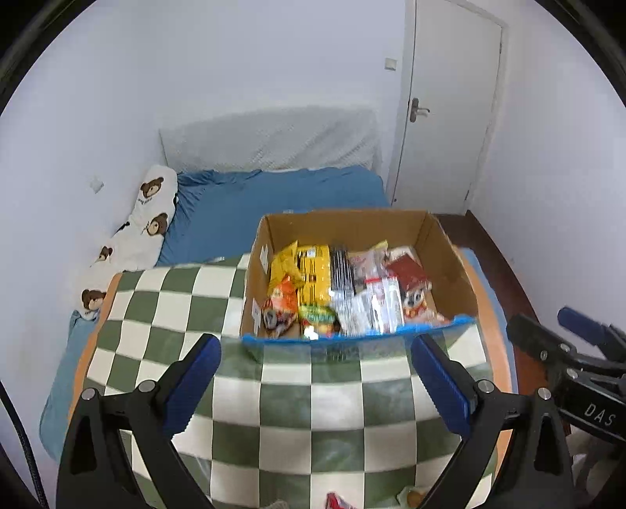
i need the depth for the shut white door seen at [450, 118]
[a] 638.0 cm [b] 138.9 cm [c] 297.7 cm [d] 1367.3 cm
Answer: b
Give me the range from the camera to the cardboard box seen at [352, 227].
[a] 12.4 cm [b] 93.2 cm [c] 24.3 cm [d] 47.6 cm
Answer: d
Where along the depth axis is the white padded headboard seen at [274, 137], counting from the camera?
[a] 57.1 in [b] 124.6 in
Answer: a
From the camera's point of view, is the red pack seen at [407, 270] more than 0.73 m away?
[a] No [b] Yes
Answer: a
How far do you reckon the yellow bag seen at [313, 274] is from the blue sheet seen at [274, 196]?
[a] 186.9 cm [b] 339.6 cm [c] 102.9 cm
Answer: c
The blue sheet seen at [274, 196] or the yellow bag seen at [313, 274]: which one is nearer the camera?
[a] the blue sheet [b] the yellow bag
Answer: b
